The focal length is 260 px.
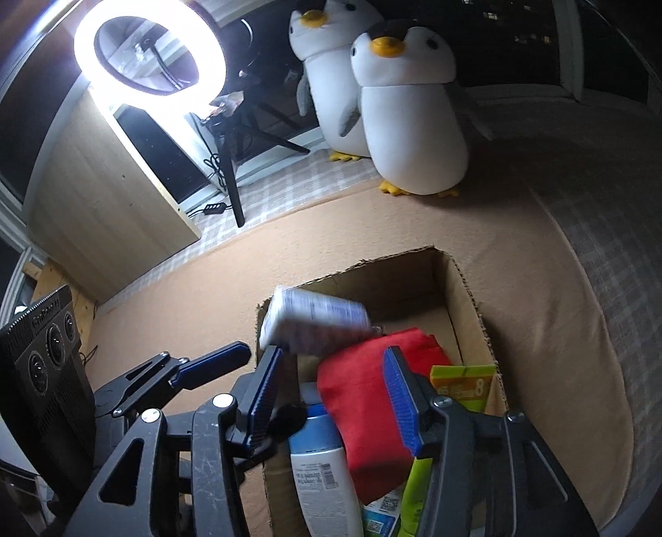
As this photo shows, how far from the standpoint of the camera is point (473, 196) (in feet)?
0.857

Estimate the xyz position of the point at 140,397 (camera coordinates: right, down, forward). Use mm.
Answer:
(-120, 70, 115)

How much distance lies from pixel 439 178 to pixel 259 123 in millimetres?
356

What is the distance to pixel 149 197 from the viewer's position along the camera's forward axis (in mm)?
365

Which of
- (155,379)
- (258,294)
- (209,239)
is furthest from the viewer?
(209,239)

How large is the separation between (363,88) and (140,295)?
1.943ft

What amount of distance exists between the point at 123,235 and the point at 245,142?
0.340 m

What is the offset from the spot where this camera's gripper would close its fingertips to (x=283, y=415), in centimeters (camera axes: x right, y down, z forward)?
(-2.4, 2.5, -2.0)

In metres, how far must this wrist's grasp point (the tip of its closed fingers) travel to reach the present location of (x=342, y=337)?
0.056

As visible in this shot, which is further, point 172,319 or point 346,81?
point 172,319

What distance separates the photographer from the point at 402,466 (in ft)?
0.425

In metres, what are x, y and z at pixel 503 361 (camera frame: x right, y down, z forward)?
(0.148, 0.064, 0.178)

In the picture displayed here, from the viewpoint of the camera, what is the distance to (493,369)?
128 mm

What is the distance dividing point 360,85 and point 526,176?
0.791 feet

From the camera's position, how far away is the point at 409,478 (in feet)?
0.411

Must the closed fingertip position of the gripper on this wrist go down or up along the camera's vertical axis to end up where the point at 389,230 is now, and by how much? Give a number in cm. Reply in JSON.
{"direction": "up", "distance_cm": 10.1}

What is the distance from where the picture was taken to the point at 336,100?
272 mm

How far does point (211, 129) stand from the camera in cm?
31.5

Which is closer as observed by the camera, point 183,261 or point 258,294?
point 258,294

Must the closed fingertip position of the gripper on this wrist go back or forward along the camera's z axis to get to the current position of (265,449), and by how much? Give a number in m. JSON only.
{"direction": "back", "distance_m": 0.033}

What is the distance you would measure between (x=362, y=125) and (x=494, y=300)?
0.264 metres

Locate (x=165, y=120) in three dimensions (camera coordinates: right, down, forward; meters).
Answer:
(-0.302, -0.301, 0.315)

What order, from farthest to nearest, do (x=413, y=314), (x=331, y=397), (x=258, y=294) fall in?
1. (x=258, y=294)
2. (x=413, y=314)
3. (x=331, y=397)

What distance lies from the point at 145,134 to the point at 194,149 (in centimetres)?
12.5

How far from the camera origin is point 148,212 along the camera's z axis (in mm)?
388

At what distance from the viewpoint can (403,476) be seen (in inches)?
5.14

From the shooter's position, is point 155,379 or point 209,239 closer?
point 155,379
